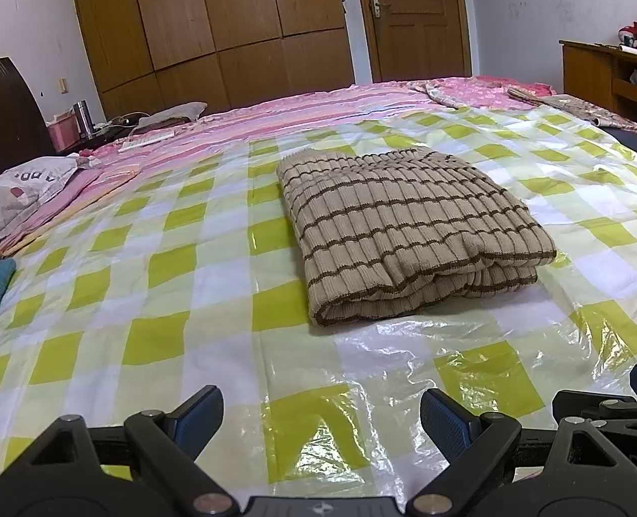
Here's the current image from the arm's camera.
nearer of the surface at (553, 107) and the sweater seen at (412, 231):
the sweater seen at (412, 231)
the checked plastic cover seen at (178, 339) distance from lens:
10.7 inches
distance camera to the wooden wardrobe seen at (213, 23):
78.3 inches
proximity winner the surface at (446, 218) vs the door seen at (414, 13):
the surface at (446, 218)
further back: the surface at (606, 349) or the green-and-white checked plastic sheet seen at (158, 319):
the green-and-white checked plastic sheet seen at (158, 319)
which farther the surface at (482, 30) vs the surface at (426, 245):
the surface at (482, 30)
